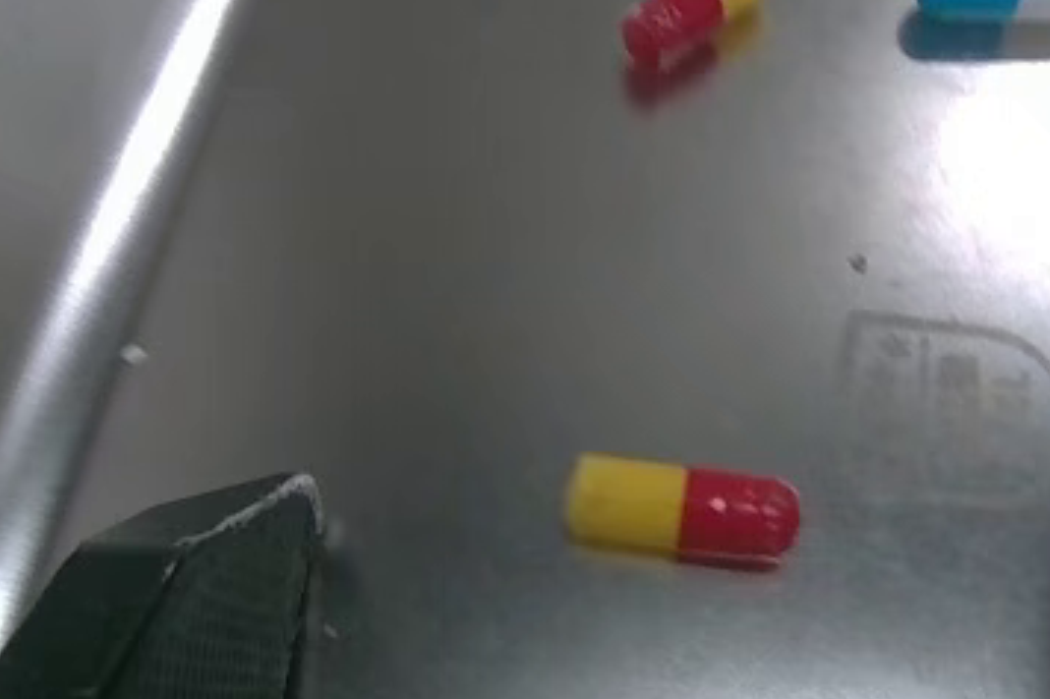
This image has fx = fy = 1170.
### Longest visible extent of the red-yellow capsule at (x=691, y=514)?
2.0 centimeters

